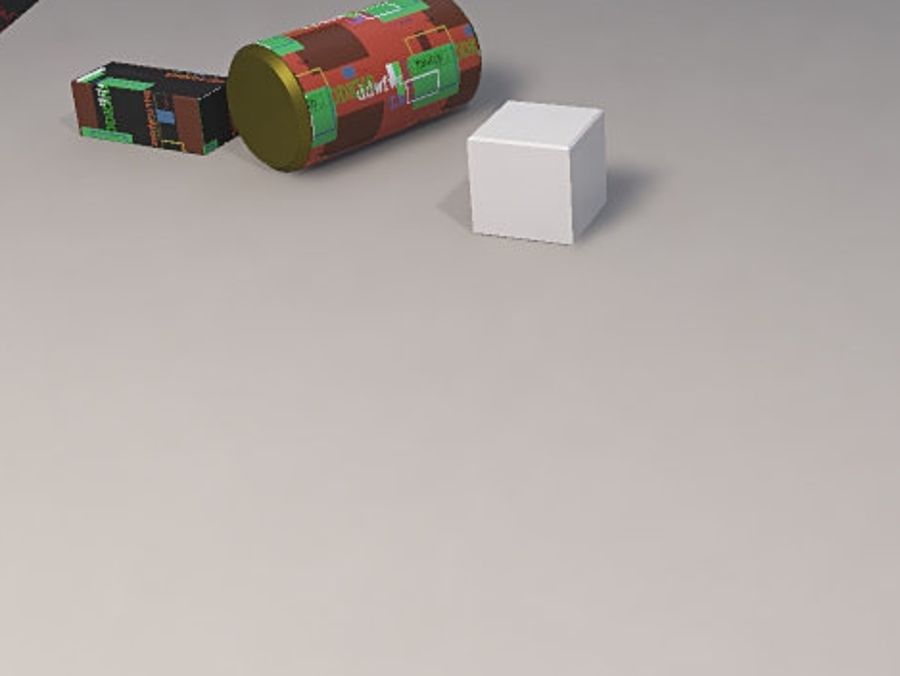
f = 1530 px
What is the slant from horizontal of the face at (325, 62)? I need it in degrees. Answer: around 44 deg
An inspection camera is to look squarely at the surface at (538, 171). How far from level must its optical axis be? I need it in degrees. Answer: around 0 deg
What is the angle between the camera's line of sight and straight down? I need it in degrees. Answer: around 61 deg
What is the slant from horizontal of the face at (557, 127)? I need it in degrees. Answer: around 0 deg
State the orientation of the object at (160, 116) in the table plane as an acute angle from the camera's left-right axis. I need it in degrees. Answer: around 29 deg
